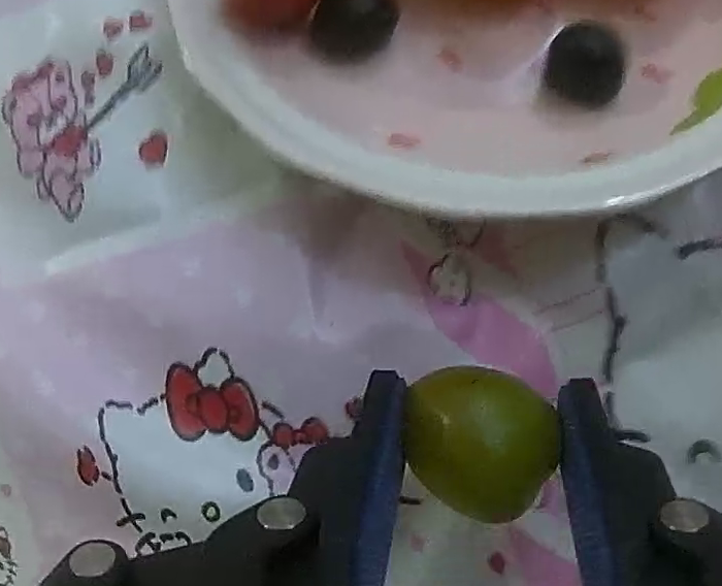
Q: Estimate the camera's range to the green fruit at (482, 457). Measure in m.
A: 0.108
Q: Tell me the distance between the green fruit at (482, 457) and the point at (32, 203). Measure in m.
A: 0.137
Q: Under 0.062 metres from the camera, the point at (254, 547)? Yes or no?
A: No
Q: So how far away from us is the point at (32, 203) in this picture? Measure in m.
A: 0.162
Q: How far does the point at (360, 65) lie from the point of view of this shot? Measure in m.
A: 0.172
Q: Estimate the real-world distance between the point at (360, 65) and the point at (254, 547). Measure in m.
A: 0.136
